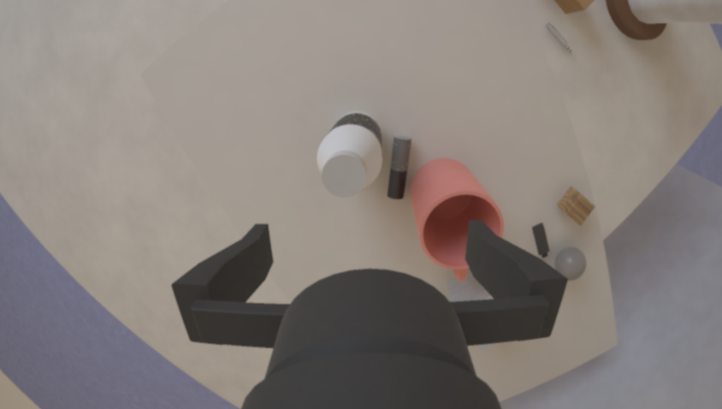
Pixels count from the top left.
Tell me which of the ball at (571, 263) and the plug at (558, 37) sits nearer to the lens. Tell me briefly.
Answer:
That would be the plug.
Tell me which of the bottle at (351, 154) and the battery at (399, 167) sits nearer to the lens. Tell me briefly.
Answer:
That would be the bottle.
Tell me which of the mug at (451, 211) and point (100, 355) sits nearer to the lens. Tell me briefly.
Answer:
That would be the mug at (451, 211).
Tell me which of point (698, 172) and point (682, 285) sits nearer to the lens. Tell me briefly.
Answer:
That would be point (682, 285).
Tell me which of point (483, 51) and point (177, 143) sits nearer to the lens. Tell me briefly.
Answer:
That would be point (483, 51).
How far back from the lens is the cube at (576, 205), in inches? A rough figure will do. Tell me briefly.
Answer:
The depth is 14 inches.
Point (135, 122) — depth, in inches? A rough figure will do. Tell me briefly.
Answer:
15 inches from the camera.
